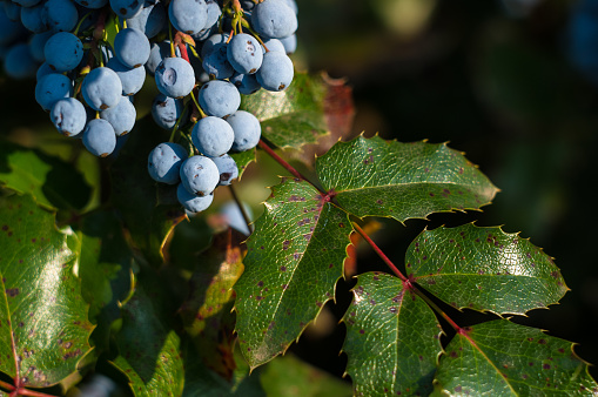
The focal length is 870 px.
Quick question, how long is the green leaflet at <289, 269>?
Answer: approximately 0.044m
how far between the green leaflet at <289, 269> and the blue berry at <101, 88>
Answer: approximately 0.060m
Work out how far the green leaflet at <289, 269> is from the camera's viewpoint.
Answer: approximately 0.206m
